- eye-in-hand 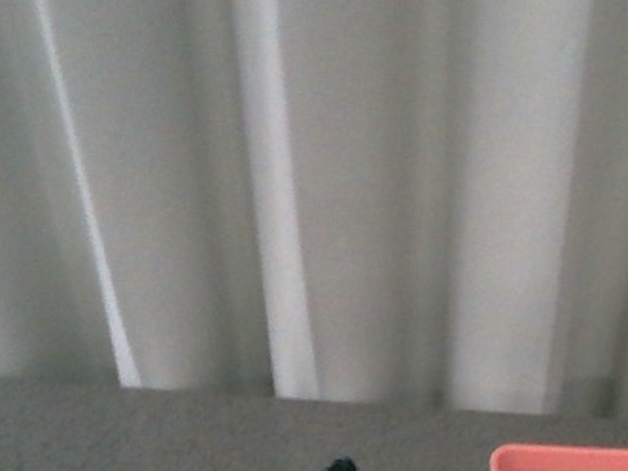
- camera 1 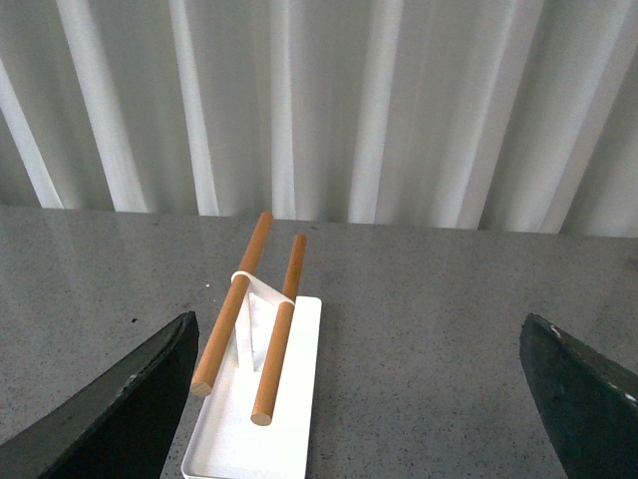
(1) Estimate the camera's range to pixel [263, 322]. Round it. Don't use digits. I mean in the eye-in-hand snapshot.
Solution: sixty-six centimetres
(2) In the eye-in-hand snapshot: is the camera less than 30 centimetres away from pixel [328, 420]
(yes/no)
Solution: no
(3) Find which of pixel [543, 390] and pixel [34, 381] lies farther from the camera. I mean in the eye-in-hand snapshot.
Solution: pixel [34, 381]
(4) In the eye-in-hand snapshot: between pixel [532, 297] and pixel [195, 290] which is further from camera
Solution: pixel [195, 290]
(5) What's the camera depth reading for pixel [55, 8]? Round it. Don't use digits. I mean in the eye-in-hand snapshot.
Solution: fifty-three centimetres
